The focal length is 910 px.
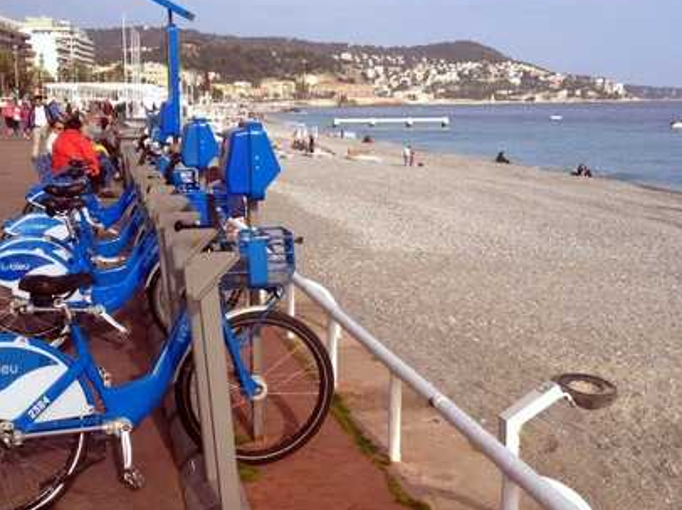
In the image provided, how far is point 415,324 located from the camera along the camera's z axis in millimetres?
9580

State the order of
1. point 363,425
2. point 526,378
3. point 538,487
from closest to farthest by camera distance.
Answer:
point 538,487, point 363,425, point 526,378

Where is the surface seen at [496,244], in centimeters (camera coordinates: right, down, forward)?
(275, -19, 1615)

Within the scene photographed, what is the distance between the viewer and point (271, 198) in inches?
892

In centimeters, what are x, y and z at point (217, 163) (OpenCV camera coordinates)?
(-71, -53, 528)

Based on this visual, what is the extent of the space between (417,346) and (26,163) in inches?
636

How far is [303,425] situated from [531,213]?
60.4 feet

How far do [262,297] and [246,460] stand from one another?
2.69 ft

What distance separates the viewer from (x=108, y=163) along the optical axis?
1320 cm

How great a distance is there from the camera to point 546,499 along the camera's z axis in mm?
2786

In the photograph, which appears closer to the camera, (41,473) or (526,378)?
(41,473)

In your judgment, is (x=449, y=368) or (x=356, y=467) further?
(x=449, y=368)

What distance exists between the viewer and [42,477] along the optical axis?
12.8 ft

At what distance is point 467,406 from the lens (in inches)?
273

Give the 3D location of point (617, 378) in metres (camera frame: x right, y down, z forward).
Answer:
(2.43, 1.08, 8.01)

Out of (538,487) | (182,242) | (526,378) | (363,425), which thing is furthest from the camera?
(526,378)

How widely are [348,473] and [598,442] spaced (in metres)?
2.87

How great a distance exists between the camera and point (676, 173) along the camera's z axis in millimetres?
45653

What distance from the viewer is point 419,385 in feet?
12.6

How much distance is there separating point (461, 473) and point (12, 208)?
10.6m

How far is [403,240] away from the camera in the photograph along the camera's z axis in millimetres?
15967

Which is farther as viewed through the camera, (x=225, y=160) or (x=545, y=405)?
(x=225, y=160)

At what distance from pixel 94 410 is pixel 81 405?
0.07 m
